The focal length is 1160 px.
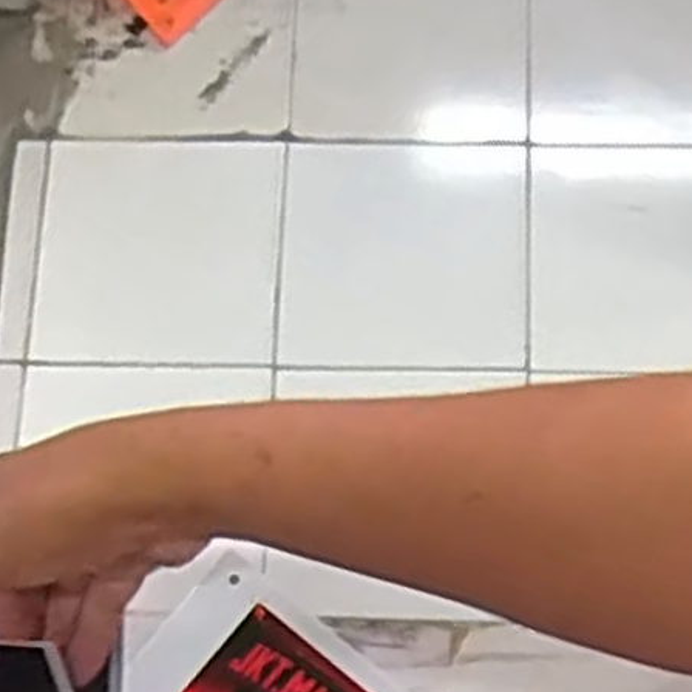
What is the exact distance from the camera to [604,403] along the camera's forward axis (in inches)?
13.35

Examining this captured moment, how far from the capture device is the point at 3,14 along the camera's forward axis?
161.7 centimetres

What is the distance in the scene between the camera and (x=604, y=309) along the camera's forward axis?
148.1 centimetres

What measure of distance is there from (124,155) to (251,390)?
0.36 metres

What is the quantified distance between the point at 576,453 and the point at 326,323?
45.00 inches

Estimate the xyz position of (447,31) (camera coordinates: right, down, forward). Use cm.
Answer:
(13.6, -41.0, 160.7)

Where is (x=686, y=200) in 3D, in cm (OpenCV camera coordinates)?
(43.6, -18.2, 150.6)

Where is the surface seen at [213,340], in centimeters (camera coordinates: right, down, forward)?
(-16.2, -0.3, 146.0)

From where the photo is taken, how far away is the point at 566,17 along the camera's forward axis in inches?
63.43

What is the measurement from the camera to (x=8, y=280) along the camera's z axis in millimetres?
1487

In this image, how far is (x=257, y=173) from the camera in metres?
1.50

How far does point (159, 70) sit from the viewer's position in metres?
1.60

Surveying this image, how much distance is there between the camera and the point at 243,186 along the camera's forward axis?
1500 mm

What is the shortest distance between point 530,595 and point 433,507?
0.138 ft

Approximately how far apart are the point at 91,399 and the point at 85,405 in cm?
1.1

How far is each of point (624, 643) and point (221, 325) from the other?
3.765 feet

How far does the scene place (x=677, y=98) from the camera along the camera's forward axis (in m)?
1.60
